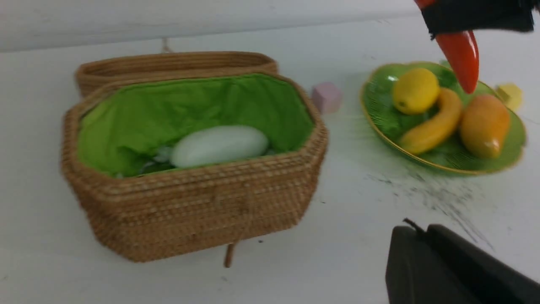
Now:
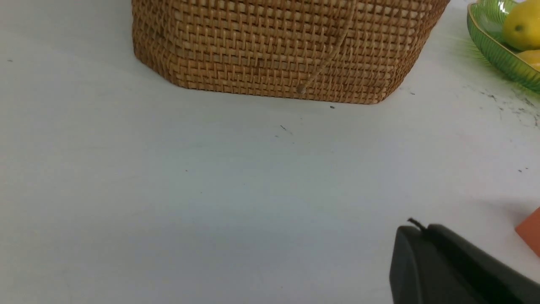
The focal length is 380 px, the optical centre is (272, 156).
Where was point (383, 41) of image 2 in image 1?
[282, 201]
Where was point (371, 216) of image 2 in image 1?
out of view
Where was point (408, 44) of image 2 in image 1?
[302, 196]
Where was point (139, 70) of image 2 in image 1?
[103, 255]
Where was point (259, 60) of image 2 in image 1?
[193, 235]
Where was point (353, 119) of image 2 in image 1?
[279, 244]
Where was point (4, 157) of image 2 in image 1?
out of view
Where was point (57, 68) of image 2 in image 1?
[41, 280]
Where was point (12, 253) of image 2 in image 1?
out of view
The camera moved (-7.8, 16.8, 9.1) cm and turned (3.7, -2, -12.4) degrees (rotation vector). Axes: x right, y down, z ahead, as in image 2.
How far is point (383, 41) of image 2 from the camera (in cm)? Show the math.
Same point in image 1: (282, 201)
Lens distortion: small
Without the rotation = (282, 201) rotated by (-3.7, 2, 12.4) degrees = (283, 229)
Disparity in y = 229 - 41 = 188 px
Pixels from centre = 229 - 156 = 73 px
Depth = (focal length * move down - pixels from centre * move ahead) / disparity = (380 * 16.8 - 73 * 9.1) / 188 = (6384 - 664.3) / 188 = 5719.7 / 188 = 30.4 cm
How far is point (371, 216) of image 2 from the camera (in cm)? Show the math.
Same point in image 1: out of view, so can't triangulate
Depth by eye ≈ 27.4 cm
